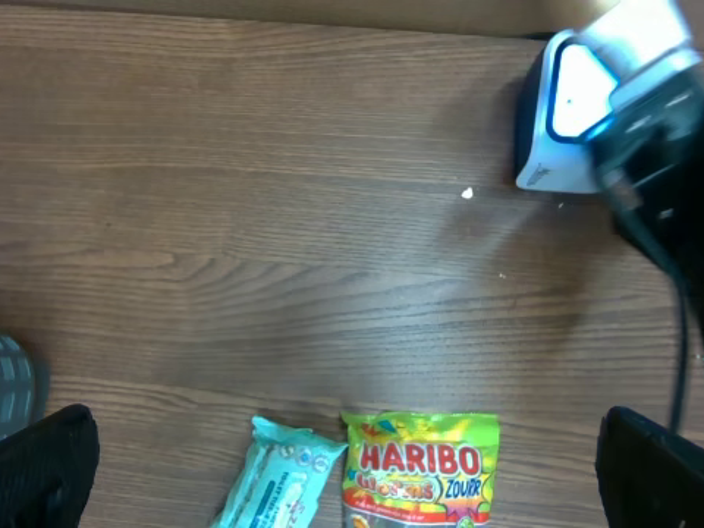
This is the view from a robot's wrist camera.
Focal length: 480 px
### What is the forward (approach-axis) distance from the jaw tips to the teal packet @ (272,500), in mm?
193 mm.

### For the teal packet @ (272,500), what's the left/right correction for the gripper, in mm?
Left by 56 mm.

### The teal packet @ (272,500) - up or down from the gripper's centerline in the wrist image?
Down.

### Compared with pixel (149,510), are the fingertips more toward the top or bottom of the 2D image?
Top.

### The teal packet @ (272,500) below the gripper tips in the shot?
Yes.

